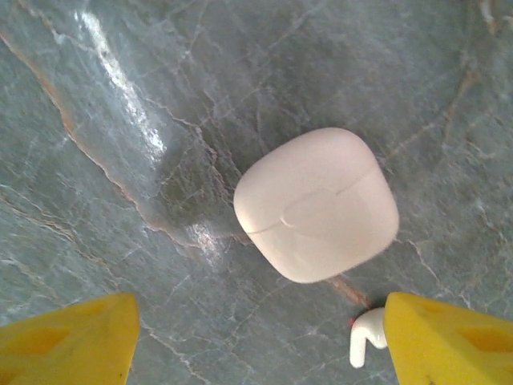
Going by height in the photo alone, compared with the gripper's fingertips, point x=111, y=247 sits higher.
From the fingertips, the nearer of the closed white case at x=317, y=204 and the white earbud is the closed white case.
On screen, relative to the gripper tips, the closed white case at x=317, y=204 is higher.
